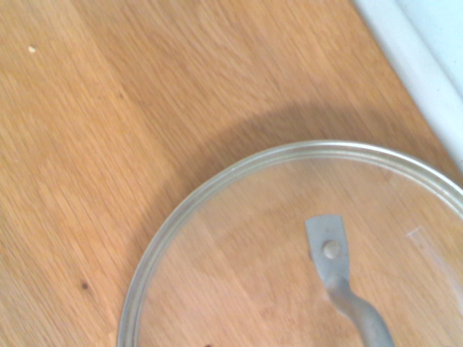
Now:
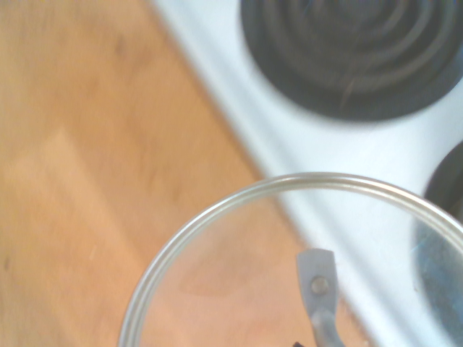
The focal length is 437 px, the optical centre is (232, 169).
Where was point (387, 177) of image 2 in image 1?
out of view
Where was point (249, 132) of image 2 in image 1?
out of view
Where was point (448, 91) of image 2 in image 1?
out of view
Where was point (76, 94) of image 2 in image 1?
out of view
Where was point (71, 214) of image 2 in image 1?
out of view
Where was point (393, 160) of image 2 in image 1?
out of view
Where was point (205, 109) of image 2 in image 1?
out of view
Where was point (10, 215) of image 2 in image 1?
out of view
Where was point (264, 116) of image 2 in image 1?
out of view
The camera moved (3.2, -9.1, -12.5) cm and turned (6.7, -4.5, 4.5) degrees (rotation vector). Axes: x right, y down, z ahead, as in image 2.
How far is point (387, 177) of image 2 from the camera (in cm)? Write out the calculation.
Same point in image 1: out of view, so can't triangulate
Depth by eye ~ 32.8 cm
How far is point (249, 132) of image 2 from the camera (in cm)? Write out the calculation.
Same point in image 1: out of view, so can't triangulate
Depth by eye ~ 33.6 cm
